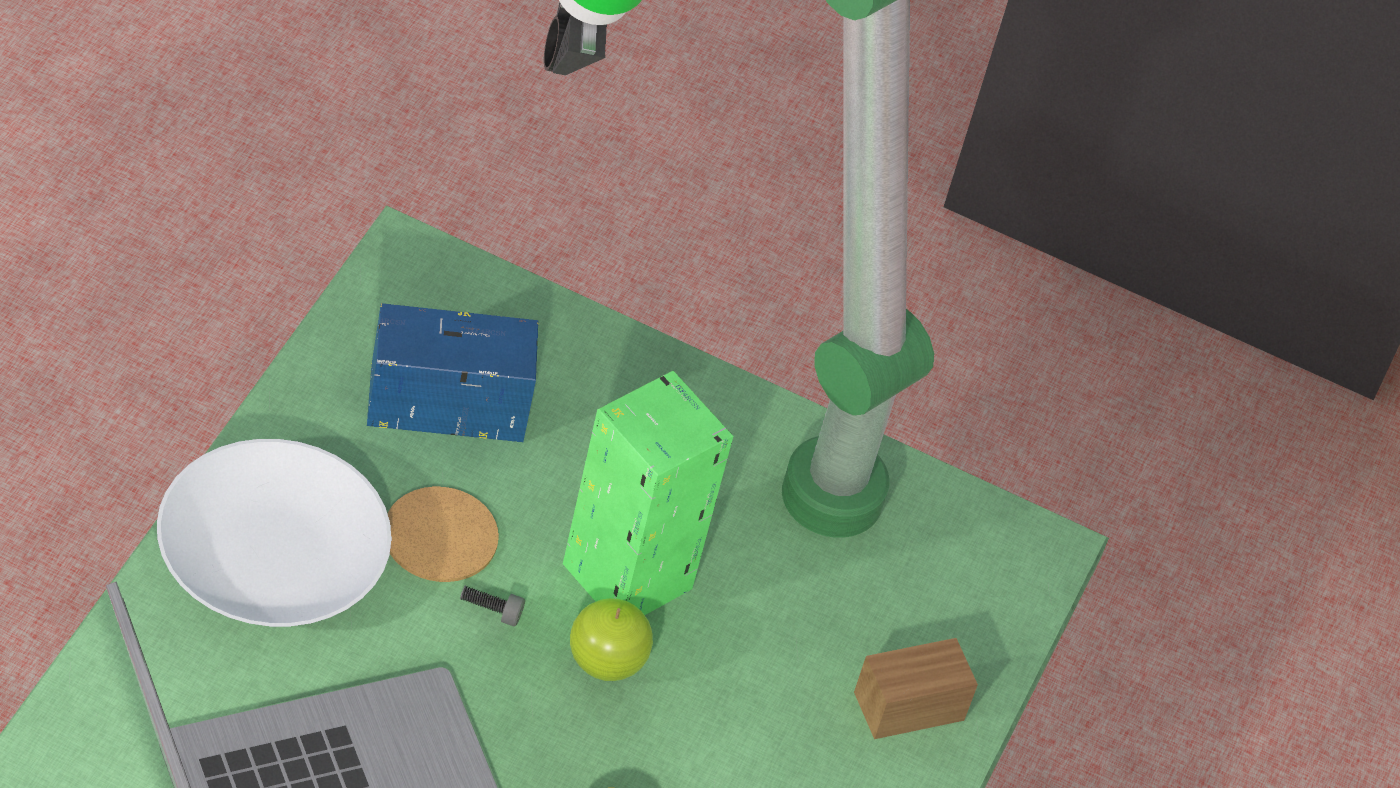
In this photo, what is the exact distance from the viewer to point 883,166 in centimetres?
279.6

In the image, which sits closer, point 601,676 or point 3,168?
point 601,676

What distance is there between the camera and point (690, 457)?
282.6cm

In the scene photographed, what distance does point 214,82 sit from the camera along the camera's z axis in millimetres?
4106

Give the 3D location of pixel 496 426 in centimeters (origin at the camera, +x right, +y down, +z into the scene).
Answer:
(-15.8, 2.5, 304.0)

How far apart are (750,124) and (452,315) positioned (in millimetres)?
1217

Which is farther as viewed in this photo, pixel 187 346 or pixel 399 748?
pixel 187 346

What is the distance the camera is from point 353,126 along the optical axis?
4.099 meters

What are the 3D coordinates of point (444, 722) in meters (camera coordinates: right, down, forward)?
(-0.187, 0.241, 2.865)

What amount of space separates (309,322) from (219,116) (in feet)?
3.364

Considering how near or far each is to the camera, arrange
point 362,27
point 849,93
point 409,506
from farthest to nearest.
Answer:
point 362,27
point 409,506
point 849,93

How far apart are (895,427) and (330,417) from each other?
1039 mm

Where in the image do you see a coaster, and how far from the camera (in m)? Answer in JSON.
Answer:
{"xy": [442, 534], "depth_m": 2.982}

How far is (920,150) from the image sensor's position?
4.209m

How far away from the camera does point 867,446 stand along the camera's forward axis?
2.984 m

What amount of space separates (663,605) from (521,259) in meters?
1.095

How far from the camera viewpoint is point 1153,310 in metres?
4.117

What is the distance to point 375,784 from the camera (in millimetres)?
2821
